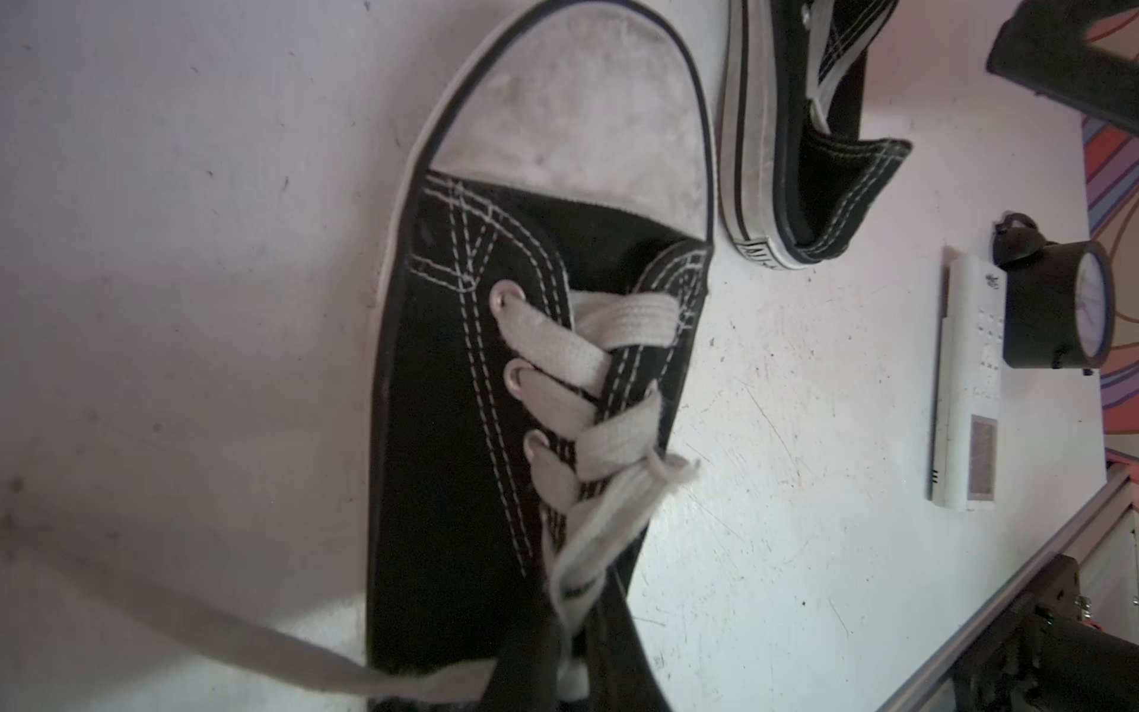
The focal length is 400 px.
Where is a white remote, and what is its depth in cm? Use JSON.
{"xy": [963, 476], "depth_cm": 24.4}
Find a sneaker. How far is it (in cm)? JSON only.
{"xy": [804, 179], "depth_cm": 16.6}
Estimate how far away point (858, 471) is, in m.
0.224
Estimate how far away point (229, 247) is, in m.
0.103
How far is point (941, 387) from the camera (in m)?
0.258
